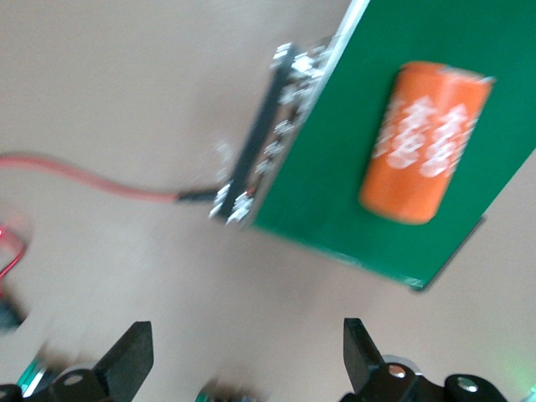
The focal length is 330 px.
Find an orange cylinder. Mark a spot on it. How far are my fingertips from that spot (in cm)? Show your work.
Where the fingertips would meet: at (250, 327), depth ≈ 16.4 cm
Orange cylinder: at (438, 100), depth ≈ 17.4 cm
Ahead = object depth − fingertip depth = 17.4 − 16.4 = 1.0 cm
Right of the fingertips ≈ 10.1 cm
Down from the fingertips ≈ -11.9 cm
Straight-line distance = √(ahead² + right² + down²) = √(1.0² + 10.1² + (-11.9)²) = 15.6 cm
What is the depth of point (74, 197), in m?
0.281
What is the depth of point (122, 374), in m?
0.120
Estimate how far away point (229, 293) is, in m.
0.333
